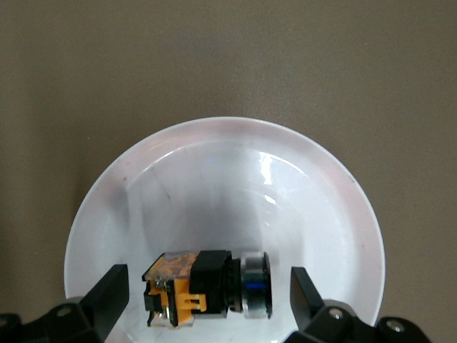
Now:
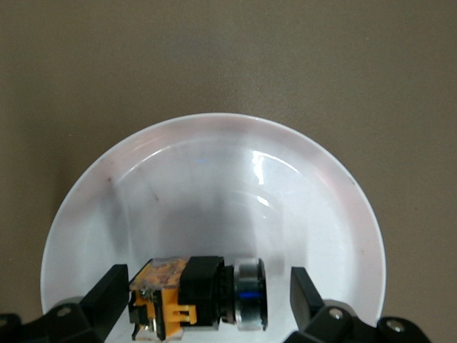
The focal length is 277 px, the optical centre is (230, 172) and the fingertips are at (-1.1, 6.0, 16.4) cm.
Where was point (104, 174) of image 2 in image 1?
[120, 173]
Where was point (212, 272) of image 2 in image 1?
[220, 265]
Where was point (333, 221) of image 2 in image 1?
[335, 217]
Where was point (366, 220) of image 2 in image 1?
[366, 217]
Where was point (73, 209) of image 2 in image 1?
[92, 207]
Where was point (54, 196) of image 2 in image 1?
[75, 194]
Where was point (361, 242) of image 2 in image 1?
[362, 238]
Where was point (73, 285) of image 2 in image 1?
[93, 277]
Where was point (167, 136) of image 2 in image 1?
[178, 138]
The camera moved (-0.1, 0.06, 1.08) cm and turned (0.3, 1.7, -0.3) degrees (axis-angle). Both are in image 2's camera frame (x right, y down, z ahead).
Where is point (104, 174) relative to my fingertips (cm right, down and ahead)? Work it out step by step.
Same point in image 1: (120, 173)
Lens distortion: small
Corrected for the turn = (120, 173) rotated by (-0.3, -1.7, 0.3) degrees = (110, 174)
Disparity in x = 110 − 104 = 6 px, too small to triangulate
Depth by eye ≈ 14.6 cm
Right of the camera = (x − centre x) × depth ÷ focal length = (104 − 230) × 14.6 ÷ 277 = -6.6 cm
Down from the camera = (y − centre y) × depth ÷ focal length = (174 − 172) × 14.6 ÷ 277 = 0.1 cm
From the fingertips = (right, down, depth) − fingertips = (-6.6, 0.1, 14.6) − (-1.1, 6.0, 16.4) = (-5.5, -5.9, -1.8) cm
If I closed now, would that point be between the fingertips? no
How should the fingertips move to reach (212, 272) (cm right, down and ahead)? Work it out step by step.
Same point in image 1: (220, 265)
Lens distortion: small
Corrected for the turn = (220, 265) rotated by (-0.3, -1.7, 0.3) degrees = (211, 267)
Disparity in y = 267 − 272 = -5 px, too small to triangulate
Depth by eye ≈ 13.6 cm
Right of the camera = (x − centre x) × depth ÷ focal length = (212 − 230) × 13.6 ÷ 277 = -0.9 cm
Down from the camera = (y − centre y) × depth ÷ focal length = (272 − 172) × 13.6 ÷ 277 = 4.9 cm
From the fingertips = (right, down, depth) − fingertips = (-0.9, 4.9, 13.6) − (-1.1, 6.0, 16.4) = (0.2, -1.1, -2.8) cm
If I closed now, would that point be between the fingertips? maybe
